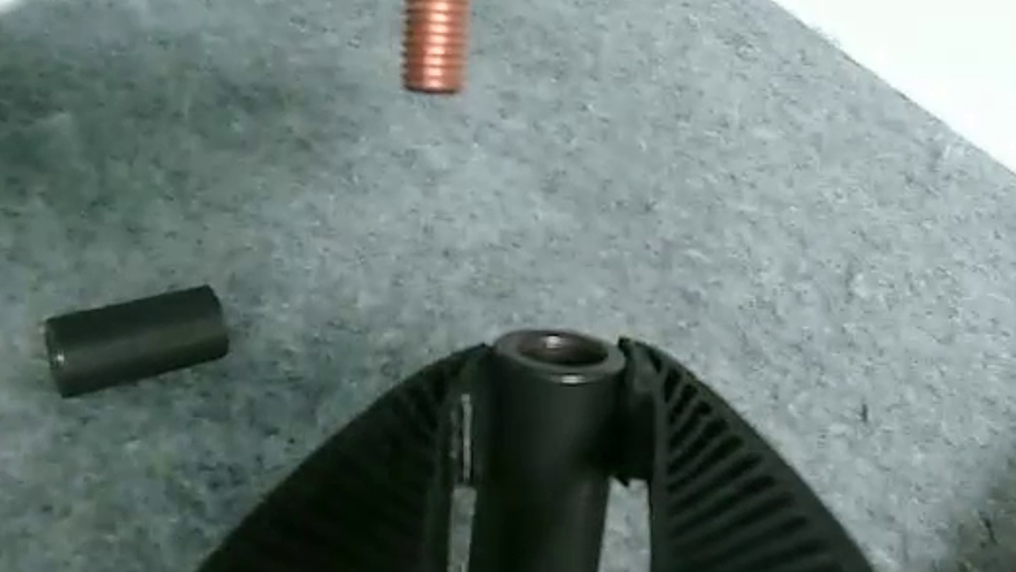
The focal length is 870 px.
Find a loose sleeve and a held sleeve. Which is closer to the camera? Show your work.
Loose sleeve: pixel (136, 341), depth ≈ 18.7 cm
Held sleeve: pixel (541, 495), depth ≈ 11.6 cm
Comparison: 11.6 < 18.7
Answer: held sleeve
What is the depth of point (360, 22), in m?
0.31
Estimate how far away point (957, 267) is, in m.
0.34
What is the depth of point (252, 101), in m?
0.27
